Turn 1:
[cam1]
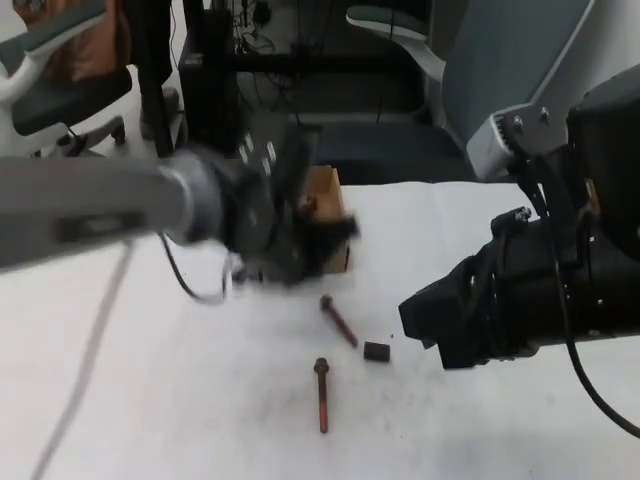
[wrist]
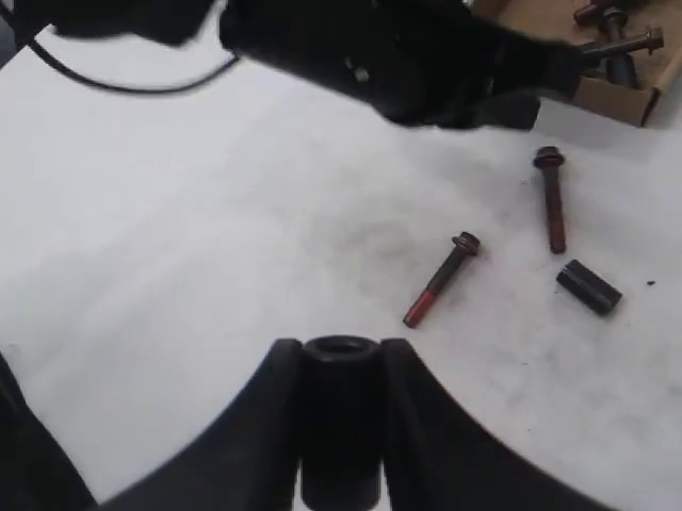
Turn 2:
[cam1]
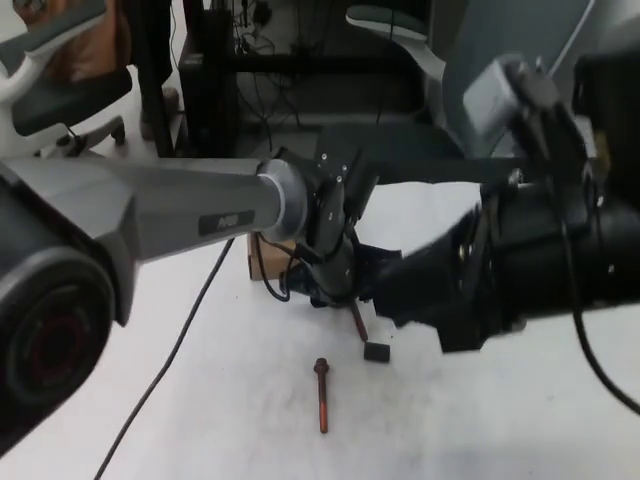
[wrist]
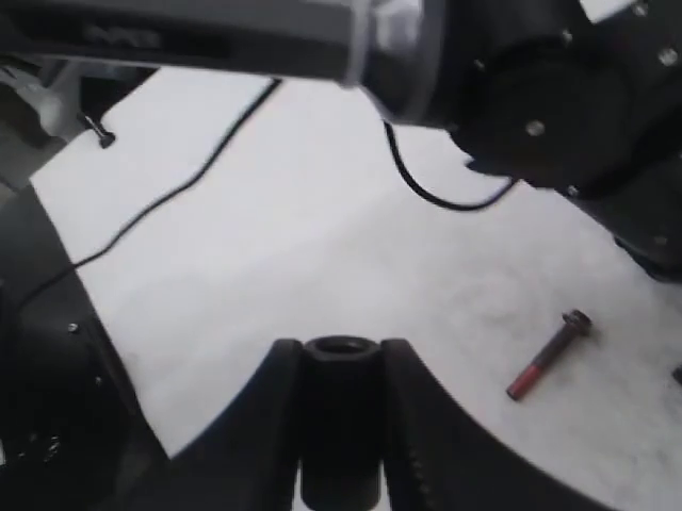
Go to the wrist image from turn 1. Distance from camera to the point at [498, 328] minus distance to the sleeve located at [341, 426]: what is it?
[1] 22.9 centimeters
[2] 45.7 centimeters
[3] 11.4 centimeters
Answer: 1
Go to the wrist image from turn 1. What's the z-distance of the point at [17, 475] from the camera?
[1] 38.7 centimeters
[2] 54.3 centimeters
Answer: 1
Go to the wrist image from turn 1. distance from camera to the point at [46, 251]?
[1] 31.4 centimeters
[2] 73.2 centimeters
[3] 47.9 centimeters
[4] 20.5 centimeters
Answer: 3
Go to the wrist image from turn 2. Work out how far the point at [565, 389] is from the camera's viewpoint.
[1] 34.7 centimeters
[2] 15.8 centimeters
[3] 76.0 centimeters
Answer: 1
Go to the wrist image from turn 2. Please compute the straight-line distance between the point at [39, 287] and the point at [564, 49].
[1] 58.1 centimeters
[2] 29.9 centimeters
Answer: 1
